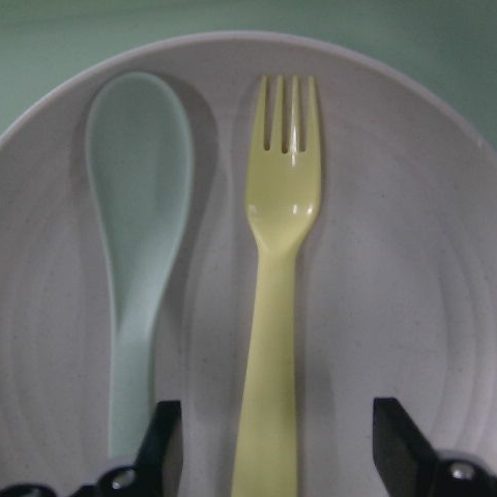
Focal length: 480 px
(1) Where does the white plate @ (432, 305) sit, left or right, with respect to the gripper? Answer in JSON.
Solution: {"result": "right"}
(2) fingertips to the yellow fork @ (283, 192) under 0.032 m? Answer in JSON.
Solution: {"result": false}
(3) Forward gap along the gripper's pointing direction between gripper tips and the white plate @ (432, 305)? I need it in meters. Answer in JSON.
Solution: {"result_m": 0.006}
